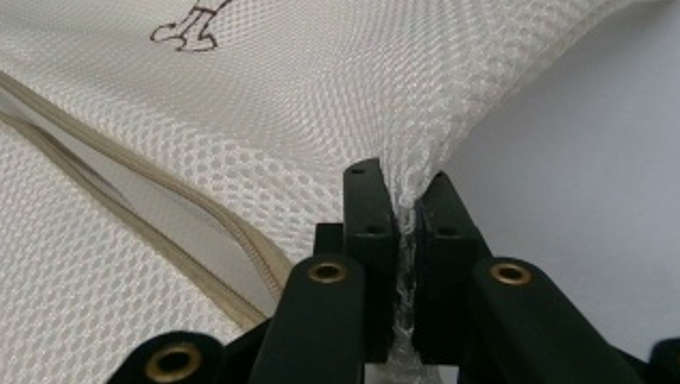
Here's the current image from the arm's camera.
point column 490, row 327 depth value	6 cm
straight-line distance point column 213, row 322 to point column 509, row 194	12 cm
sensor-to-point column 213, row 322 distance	12 cm
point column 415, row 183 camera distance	9 cm
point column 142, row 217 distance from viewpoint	16 cm
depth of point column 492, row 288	7 cm
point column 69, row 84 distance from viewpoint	19 cm
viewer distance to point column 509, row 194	19 cm
